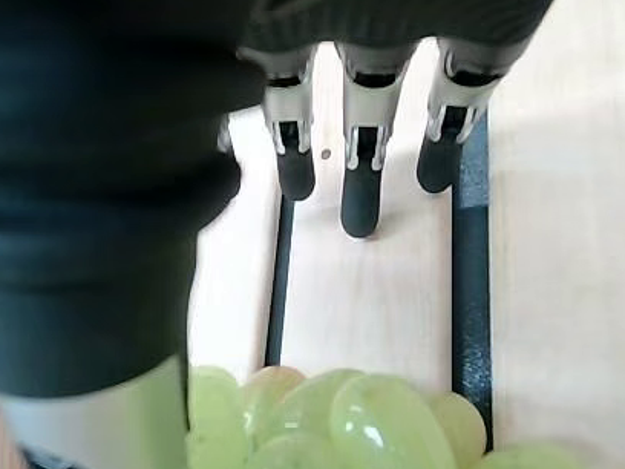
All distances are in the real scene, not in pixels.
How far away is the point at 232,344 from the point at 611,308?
120mm

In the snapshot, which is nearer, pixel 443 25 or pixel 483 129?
pixel 443 25

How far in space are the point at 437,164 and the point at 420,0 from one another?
0.272 ft

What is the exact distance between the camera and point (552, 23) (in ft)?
0.545

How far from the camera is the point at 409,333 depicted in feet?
0.483

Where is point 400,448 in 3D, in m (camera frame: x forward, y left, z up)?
(0.086, -0.017, -0.040)

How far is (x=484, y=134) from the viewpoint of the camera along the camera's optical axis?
163mm

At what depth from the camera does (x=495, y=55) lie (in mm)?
100

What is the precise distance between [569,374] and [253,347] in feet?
0.327

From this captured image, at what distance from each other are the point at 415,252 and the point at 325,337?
0.134ft

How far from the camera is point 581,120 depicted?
0.492 feet

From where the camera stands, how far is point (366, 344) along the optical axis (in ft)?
0.498

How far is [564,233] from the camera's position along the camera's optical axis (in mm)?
139

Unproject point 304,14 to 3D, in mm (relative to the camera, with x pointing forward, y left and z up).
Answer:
(70, 1, 29)

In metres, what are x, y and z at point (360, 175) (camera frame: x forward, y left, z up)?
(0.154, -0.015, 0.018)

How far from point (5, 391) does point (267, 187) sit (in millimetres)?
147

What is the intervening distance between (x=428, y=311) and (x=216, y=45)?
11.3 cm

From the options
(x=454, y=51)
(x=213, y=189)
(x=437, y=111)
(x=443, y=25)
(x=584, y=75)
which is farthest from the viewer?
(x=584, y=75)

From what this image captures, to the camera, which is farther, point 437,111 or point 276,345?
point 276,345

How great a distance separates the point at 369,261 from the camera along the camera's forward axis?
0.163m

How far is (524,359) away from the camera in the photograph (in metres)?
0.130

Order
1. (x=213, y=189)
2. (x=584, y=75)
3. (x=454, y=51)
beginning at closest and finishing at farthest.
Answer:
1. (x=213, y=189)
2. (x=454, y=51)
3. (x=584, y=75)

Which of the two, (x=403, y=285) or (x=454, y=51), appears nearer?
(x=454, y=51)
